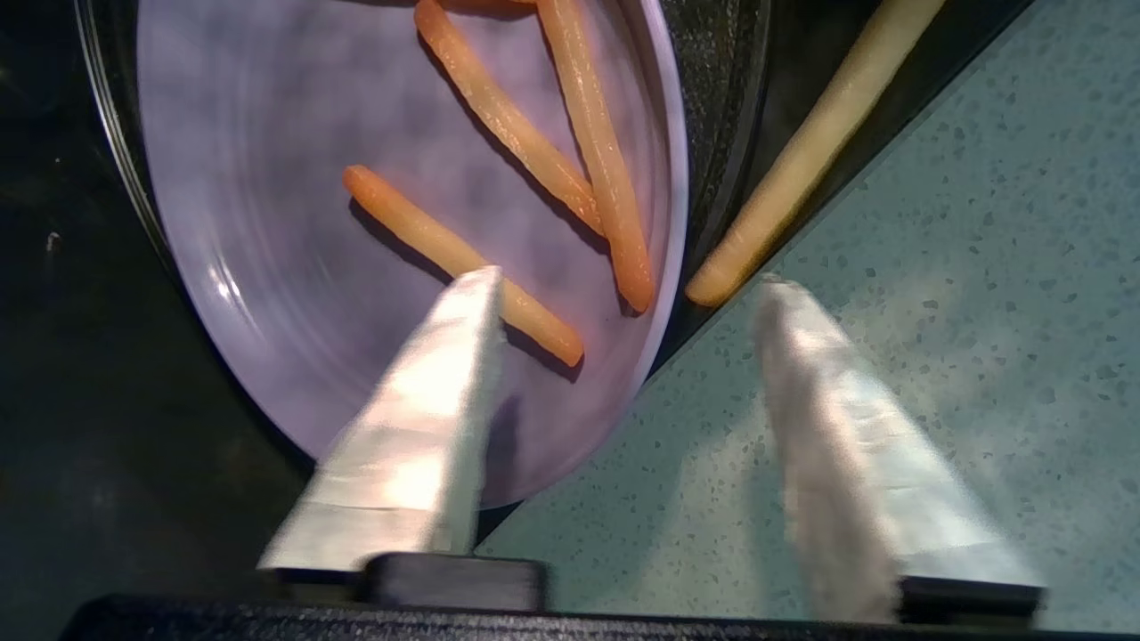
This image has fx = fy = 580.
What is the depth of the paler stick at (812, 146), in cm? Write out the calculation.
Actual size: about 1.1 cm
Edge pixels: (794, 134), (834, 161)
Size in the image = sqrt((834 - 794)^2 + (161 - 134)^2) = 48 px
Depth = focal length * actual size / size in the image = 580 * 1.1 / 48 = 13.3 cm
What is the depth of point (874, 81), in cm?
12.0
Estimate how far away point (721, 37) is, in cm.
13.4
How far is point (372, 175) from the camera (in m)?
0.181
